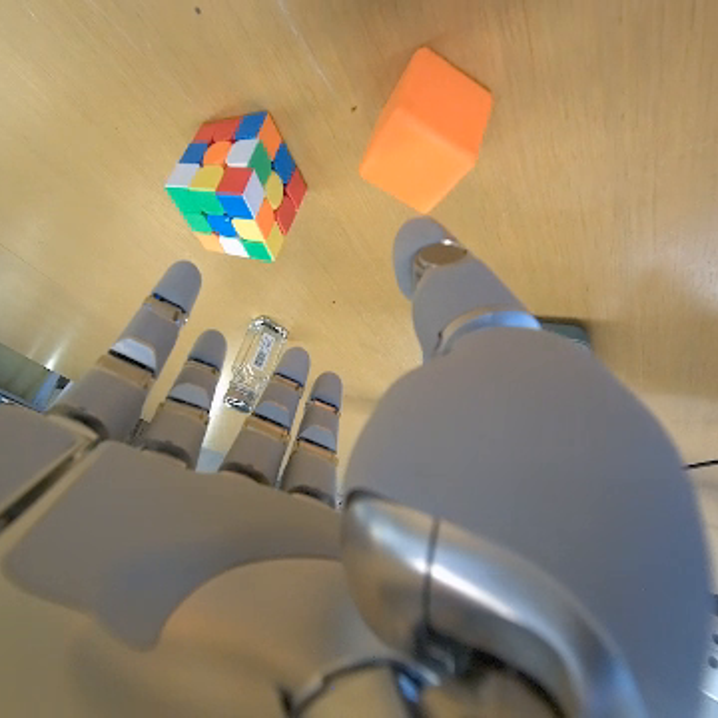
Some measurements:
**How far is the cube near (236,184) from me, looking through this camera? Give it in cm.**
25.1 cm.

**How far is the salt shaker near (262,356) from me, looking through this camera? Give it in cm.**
49.9 cm.

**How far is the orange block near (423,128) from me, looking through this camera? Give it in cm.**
19.3 cm.

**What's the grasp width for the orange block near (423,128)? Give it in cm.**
The orange block near (423,128): about 4.6 cm.

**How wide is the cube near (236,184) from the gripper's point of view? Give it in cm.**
Close to 7.7 cm.

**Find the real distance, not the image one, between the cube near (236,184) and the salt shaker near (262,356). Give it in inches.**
About 10.3 in apart.

